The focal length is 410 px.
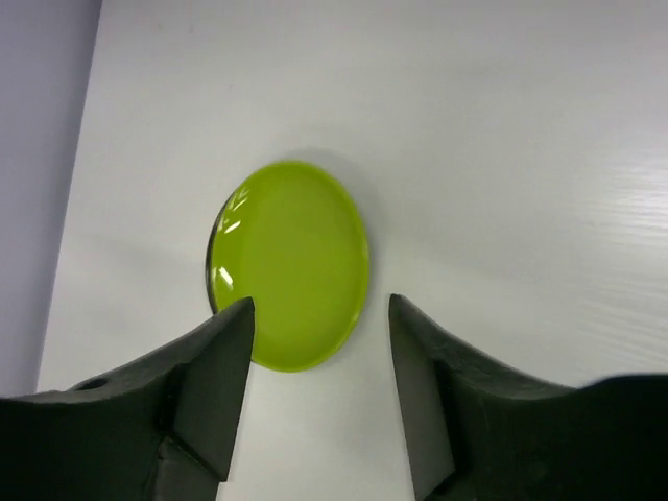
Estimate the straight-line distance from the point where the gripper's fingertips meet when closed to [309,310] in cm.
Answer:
13.3

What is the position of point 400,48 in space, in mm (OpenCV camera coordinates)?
(43, -136, 272)

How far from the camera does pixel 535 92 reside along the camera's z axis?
0.225 m

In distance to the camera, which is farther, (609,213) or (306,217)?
(306,217)

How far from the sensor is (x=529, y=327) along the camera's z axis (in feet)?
0.714

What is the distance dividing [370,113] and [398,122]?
2.3 cm

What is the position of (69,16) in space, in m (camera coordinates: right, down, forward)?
(-0.318, -0.283, 0.487)

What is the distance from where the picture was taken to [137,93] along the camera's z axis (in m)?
0.433

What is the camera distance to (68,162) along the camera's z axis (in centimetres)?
51.7

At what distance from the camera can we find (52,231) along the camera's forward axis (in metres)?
0.520

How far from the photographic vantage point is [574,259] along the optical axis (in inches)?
8.23

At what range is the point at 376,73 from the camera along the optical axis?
28.0 cm

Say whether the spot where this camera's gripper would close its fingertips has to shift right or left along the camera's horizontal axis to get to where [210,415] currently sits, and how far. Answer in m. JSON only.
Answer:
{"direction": "left", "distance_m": 0.025}

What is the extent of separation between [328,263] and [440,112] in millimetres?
119

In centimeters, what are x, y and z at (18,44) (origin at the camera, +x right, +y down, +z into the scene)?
(-35.3, -23.2, 45.4)

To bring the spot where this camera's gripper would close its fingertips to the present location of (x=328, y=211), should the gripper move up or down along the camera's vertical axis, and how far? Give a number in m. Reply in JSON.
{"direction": "up", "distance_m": 0.047}

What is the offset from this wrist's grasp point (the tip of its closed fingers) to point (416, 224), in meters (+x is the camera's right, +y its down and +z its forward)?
(0.055, -0.037, 0.107)

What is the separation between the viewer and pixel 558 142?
217 millimetres

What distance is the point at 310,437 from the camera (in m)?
0.284

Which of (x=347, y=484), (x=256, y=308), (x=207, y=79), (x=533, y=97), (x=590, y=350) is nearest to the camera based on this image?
(x=590, y=350)

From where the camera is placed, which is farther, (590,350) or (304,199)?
(304,199)

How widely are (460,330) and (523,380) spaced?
0.549ft

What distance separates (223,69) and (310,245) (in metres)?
0.195

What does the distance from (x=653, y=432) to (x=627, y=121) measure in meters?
0.223

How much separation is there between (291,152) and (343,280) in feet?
0.365

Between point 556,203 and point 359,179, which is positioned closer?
point 556,203

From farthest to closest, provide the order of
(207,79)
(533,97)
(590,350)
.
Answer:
(207,79)
(533,97)
(590,350)
